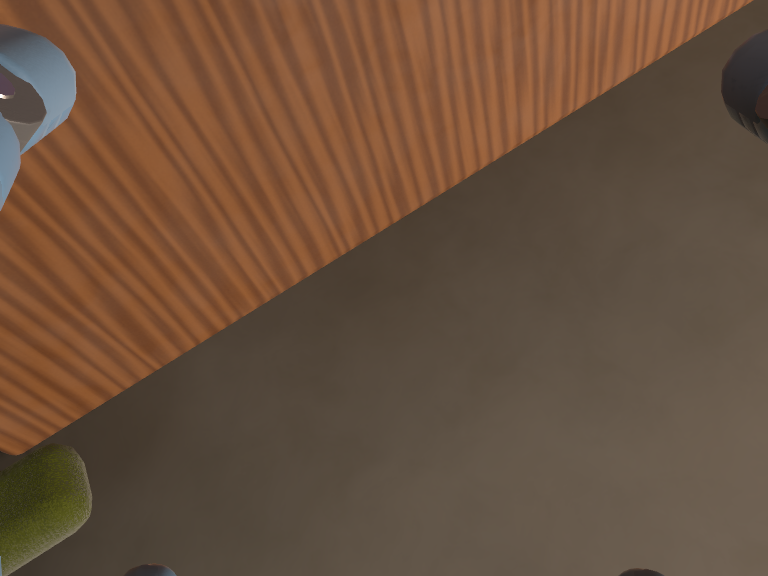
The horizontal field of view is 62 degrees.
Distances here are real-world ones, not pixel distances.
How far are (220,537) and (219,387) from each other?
1.144 ft

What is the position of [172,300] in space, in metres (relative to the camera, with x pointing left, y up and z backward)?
(0.171, -0.010, -0.516)

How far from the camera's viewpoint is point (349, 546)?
123.9cm

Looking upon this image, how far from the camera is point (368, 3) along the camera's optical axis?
1.388 ft

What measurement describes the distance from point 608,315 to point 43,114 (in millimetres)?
1359

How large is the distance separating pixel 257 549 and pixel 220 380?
1.363 ft

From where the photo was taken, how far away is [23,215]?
1.335 feet

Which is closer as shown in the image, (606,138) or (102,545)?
(102,545)

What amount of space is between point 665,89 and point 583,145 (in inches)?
10.68

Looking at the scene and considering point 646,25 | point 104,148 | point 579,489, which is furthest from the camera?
point 579,489

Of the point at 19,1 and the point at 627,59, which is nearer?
the point at 19,1

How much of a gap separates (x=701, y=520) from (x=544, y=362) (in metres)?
0.401

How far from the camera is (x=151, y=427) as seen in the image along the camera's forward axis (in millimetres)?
1509

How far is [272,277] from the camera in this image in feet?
1.818

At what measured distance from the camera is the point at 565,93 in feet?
1.891

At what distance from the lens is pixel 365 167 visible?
20.47 inches

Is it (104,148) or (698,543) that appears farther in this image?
(698,543)

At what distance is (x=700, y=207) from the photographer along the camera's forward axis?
1.442m

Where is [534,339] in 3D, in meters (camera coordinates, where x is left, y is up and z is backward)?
(-0.324, -0.111, -1.373)

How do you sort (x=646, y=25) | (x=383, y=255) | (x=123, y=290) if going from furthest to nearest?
(x=383, y=255) > (x=646, y=25) > (x=123, y=290)

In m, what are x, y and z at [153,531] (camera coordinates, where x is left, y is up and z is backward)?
(0.493, -0.521, -1.364)

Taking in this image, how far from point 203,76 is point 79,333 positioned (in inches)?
8.93

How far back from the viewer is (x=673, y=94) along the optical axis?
5.390ft
